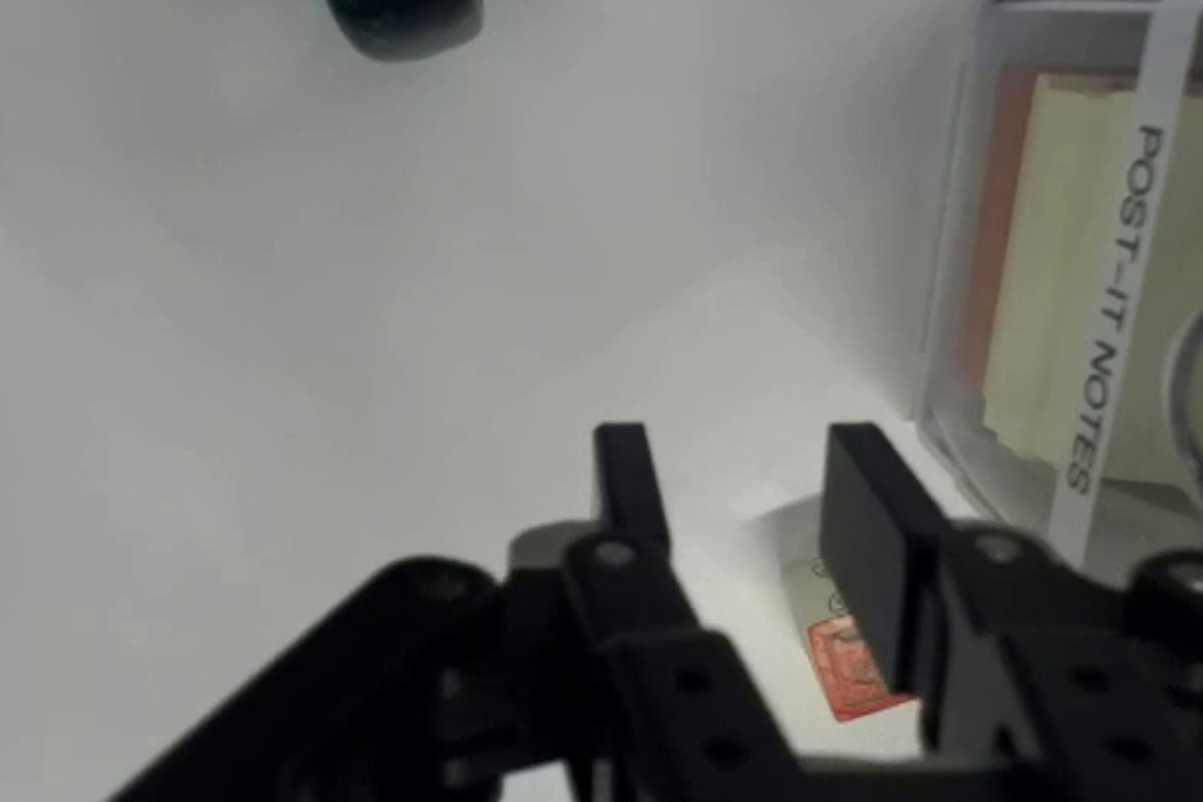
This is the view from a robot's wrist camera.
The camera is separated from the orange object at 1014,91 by 10.6 inches.
